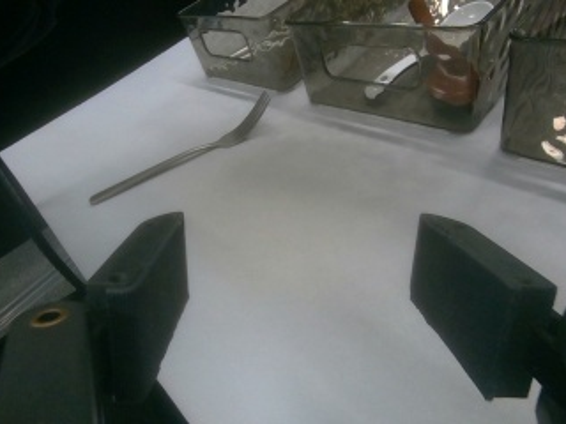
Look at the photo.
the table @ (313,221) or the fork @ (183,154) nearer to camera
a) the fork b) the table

b

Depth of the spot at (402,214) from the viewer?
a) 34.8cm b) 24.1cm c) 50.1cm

b

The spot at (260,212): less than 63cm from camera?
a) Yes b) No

a

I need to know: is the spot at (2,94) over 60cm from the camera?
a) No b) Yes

b

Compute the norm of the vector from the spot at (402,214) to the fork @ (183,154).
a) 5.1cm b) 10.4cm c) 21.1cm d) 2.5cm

c

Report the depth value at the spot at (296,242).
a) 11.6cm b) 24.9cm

b

